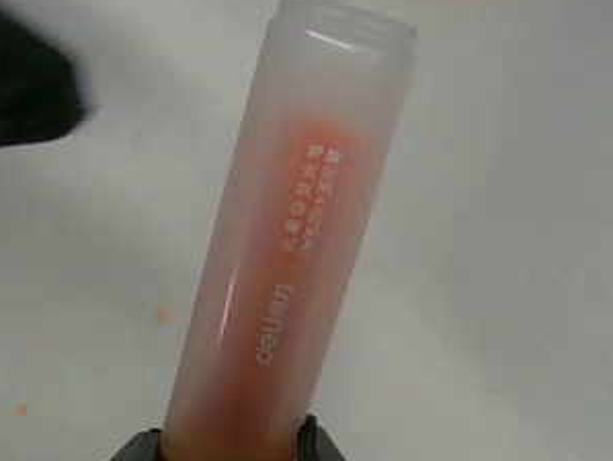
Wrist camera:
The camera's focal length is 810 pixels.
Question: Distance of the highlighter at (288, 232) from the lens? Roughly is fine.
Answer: Looks like 13 cm.

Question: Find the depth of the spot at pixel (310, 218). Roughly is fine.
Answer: 13 cm.

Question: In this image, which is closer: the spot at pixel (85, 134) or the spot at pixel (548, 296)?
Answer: That's the spot at pixel (548, 296).

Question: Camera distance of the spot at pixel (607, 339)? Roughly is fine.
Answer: It's about 24 cm away.

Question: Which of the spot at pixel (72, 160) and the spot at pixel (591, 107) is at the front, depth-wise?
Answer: The spot at pixel (591, 107), by the look of it.

